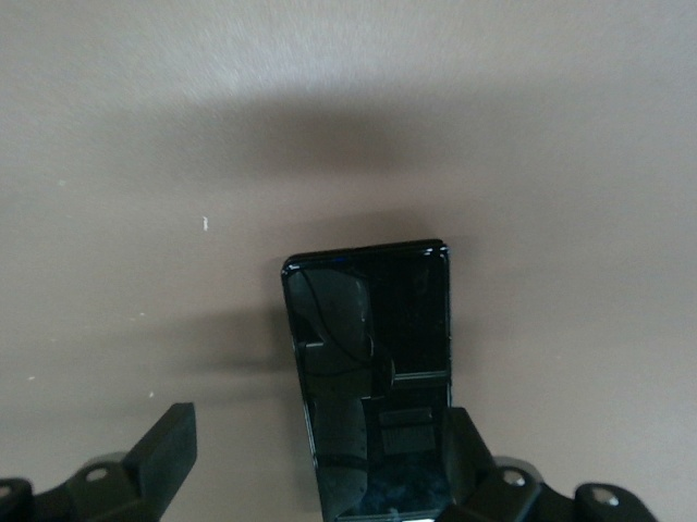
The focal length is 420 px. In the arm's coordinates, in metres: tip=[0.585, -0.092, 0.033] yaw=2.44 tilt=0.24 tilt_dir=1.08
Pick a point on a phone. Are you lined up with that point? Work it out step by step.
Phone: at (370, 359)
Going straight down, the gripper lands at: (323, 370)
Offset right in the image ~ 0.021 m
Offset up in the image ~ 0.006 m
Image right, in the arm's axes = (cos(yaw), sin(yaw)) = (cos(2.44), sin(2.44)) = (-0.764, 0.645)
Image up, in the arm's axes = (-sin(yaw), cos(yaw)) = (-0.645, -0.764)
Move = offset right * image right + offset up * image up = 0.021 * (-0.764, 0.645) + 0.006 * (-0.645, -0.764) = (-0.020, 0.009) m
New position = tip + move = (0.585, -0.092) + (-0.020, 0.009) = (0.565, -0.083) m
Distance to move = sqrt((-0.020)**2 + 0.009**2) = 0.022 m
Lined up (within 0.02 m)? 0.022 >= 0.02, so no
